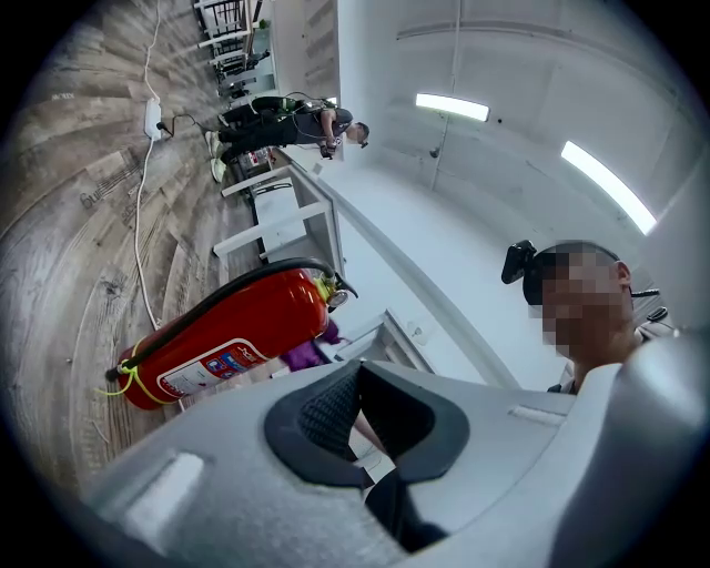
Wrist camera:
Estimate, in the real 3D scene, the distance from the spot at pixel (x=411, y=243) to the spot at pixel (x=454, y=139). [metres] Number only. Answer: 1.91
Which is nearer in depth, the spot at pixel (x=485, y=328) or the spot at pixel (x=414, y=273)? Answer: spot at pixel (x=485, y=328)
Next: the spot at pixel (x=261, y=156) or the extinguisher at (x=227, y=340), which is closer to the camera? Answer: extinguisher at (x=227, y=340)
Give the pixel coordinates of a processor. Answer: No processor visible
